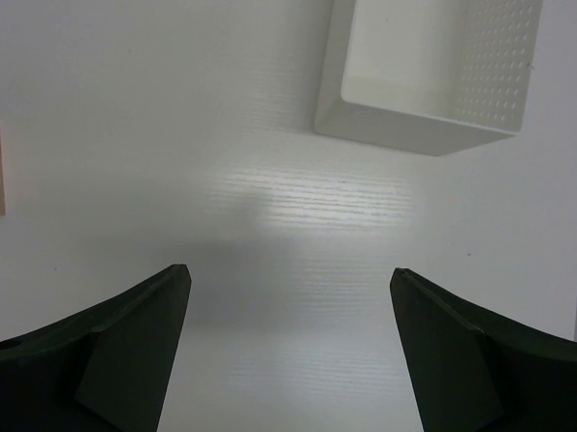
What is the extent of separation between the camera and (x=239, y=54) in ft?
1.036

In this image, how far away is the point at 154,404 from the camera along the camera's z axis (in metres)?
0.112

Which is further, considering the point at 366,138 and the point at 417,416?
the point at 417,416

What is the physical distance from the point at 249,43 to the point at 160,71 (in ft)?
0.250

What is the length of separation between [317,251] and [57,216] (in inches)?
8.37

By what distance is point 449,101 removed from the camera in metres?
0.334

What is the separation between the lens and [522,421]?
0.064 meters

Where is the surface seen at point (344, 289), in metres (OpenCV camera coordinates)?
(0.049, 0.064, 0.330)

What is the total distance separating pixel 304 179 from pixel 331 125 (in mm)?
55

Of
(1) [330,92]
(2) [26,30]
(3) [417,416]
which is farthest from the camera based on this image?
(3) [417,416]

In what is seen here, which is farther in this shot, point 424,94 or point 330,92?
point 424,94

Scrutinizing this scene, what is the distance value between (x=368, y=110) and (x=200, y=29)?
0.550 ft

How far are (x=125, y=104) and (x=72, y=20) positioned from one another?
0.076 meters

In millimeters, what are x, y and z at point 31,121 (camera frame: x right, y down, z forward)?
(-202, -74, 301)

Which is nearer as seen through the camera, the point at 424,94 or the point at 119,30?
the point at 119,30

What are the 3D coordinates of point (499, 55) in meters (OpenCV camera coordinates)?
(0.153, -0.116, 0.273)

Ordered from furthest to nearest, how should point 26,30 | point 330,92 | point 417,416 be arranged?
point 417,416, point 26,30, point 330,92

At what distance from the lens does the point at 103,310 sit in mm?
97

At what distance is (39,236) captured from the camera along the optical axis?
0.304 metres

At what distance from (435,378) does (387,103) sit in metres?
0.272

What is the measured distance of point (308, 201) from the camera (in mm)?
325

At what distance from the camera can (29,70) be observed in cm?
30.0

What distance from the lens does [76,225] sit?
306mm
